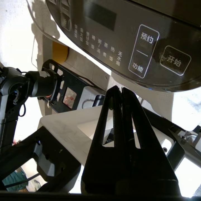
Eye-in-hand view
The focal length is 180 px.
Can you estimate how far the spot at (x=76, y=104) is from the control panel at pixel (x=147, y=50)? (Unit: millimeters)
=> About 423 mm.
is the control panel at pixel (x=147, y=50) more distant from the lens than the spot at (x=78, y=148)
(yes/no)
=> No.
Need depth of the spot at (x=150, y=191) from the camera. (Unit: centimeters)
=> About 6.4 cm.
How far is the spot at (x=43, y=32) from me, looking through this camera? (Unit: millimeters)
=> About 601 mm.
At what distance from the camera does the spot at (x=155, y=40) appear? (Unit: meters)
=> About 0.142 m.
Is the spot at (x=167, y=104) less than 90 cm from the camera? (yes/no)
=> Yes.
